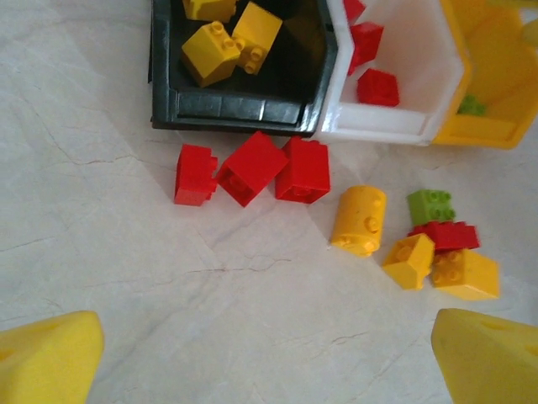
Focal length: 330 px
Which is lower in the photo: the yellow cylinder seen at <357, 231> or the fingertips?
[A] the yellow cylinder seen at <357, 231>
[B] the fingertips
B
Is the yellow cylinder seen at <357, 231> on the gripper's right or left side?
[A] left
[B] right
B
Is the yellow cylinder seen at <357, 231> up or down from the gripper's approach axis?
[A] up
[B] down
B
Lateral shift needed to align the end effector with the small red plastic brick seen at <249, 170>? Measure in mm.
10 mm to the left
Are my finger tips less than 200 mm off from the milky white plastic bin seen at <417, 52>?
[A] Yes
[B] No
B
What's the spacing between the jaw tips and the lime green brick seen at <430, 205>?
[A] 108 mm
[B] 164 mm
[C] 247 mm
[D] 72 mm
C
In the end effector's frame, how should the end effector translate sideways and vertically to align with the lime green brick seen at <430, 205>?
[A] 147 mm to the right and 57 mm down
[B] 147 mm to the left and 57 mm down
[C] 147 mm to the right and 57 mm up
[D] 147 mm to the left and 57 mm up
A
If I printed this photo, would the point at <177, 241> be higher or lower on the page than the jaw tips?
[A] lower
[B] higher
B
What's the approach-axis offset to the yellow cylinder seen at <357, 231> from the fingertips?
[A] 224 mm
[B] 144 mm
B
